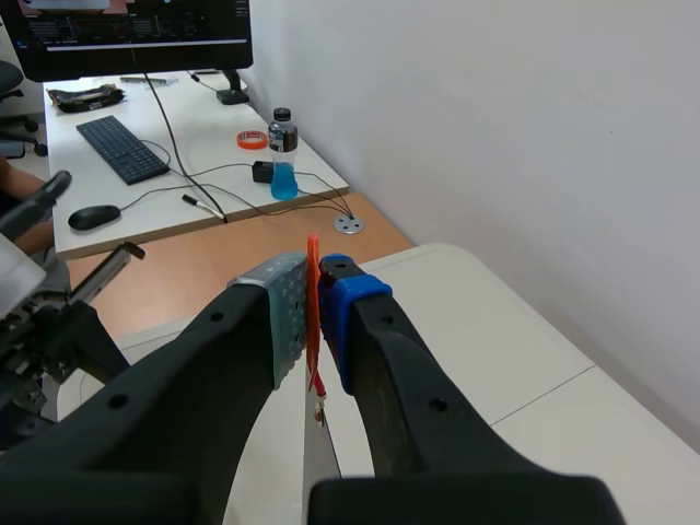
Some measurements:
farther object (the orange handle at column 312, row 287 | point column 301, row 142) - Point column 301, row 142
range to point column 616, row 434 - 17 in
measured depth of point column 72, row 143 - 48 in
